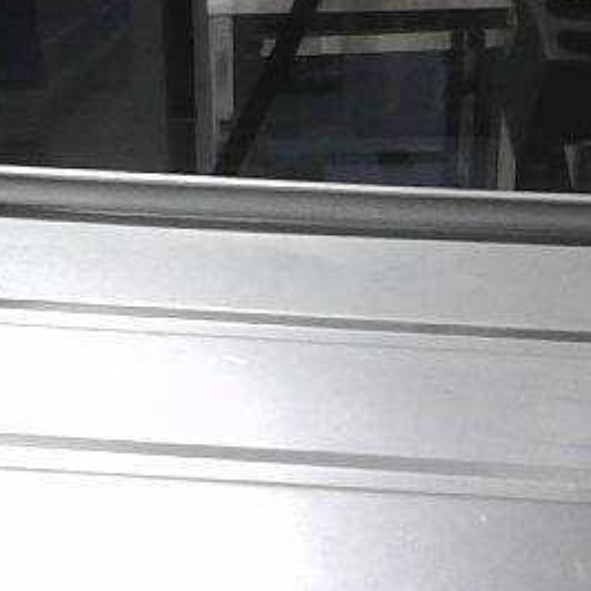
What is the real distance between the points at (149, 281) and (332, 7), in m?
1.580
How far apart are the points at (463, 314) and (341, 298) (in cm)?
2.9
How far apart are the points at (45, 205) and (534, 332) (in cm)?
12.8
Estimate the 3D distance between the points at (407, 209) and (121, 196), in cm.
7.4
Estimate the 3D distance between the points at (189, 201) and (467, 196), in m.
0.072
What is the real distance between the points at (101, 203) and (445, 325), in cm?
9.6
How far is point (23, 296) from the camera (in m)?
0.256
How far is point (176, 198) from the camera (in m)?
0.285
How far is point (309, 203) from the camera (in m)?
0.284
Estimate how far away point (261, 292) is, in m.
0.262
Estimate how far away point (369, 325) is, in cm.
25.4
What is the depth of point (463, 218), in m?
0.283
